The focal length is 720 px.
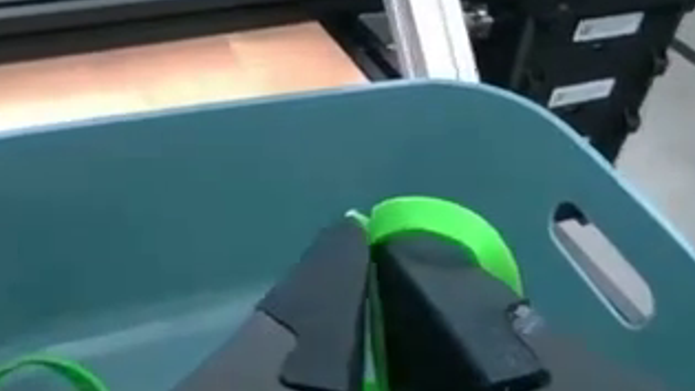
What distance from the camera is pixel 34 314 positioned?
0.538 ft

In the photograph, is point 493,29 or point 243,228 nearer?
point 243,228

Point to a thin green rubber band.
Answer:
(429, 213)

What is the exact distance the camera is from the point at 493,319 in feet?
0.24

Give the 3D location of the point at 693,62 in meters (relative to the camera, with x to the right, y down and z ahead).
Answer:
(0.995, -0.384, 2.086)

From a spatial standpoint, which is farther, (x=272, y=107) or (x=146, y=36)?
(x=146, y=36)

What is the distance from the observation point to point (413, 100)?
17.1 cm

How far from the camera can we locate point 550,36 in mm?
373

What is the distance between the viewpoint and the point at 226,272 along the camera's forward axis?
0.595 ft

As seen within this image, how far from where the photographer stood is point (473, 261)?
0.09 meters

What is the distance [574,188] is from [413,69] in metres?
0.11

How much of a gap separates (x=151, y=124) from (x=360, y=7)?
0.17m

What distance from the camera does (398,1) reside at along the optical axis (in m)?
0.26

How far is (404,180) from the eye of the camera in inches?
7.25

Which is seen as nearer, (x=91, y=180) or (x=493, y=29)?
(x=91, y=180)

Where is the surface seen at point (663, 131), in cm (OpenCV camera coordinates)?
(77.0, -15.9, 178.4)

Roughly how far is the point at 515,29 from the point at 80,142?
0.887 feet

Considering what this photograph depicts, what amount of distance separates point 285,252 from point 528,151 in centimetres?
6.5
